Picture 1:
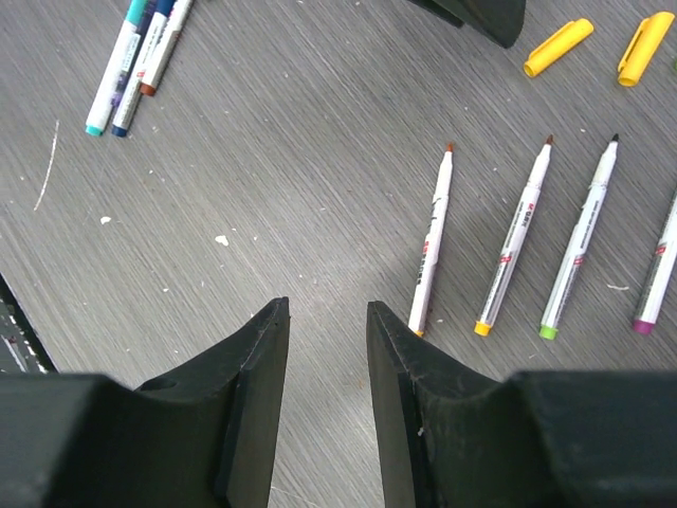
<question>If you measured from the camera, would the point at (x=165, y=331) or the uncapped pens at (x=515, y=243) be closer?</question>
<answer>The uncapped pens at (x=515, y=243), it seems.</answer>
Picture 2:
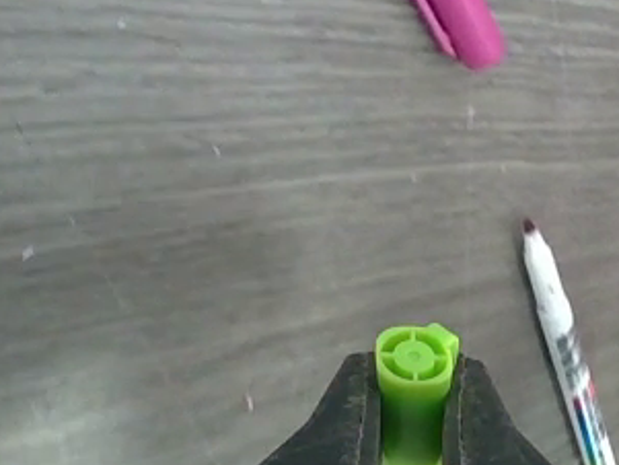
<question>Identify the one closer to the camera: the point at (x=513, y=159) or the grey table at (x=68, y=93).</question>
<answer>The grey table at (x=68, y=93) is in front.</answer>
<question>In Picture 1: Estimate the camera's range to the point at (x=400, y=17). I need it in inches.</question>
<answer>About 11.3 inches from the camera.</answer>
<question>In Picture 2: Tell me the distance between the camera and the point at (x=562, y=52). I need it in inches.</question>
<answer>8.7 inches from the camera.</answer>
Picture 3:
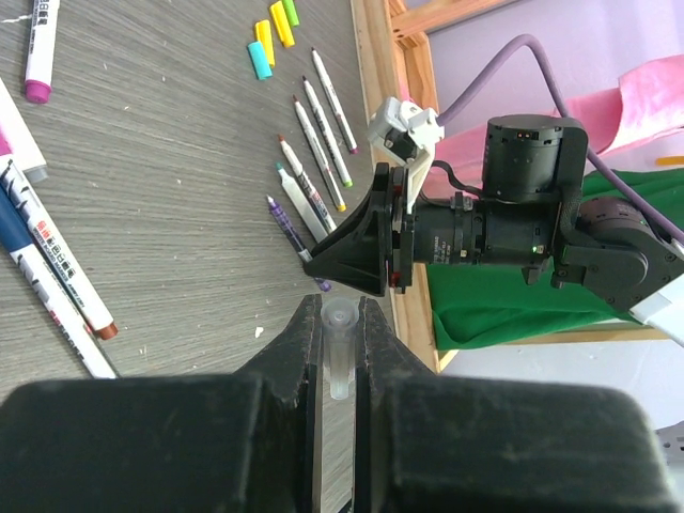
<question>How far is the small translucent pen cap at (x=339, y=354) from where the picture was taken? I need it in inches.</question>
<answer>4.7 inches or so.</answer>
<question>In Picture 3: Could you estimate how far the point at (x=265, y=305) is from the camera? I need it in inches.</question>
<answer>Around 13.7 inches.</answer>
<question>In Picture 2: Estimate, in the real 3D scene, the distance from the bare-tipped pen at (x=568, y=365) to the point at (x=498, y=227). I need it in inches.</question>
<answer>Looks like 2.2 inches.</answer>
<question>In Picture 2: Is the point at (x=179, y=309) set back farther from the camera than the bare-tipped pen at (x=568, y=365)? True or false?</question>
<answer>false</answer>
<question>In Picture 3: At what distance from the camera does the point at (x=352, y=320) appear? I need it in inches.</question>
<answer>The point at (x=352, y=320) sits about 4.7 inches away.</answer>
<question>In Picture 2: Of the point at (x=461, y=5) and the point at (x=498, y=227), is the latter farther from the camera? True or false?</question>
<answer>true</answer>
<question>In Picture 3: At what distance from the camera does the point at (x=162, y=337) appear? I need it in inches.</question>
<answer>10.2 inches from the camera.</answer>
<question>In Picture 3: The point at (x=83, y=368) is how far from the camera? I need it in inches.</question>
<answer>Roughly 8.4 inches.</answer>
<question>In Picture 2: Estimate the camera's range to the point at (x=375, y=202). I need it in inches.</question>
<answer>It's about 7.4 inches away.</answer>
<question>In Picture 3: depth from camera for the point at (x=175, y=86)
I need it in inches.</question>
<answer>Around 11.5 inches.</answer>
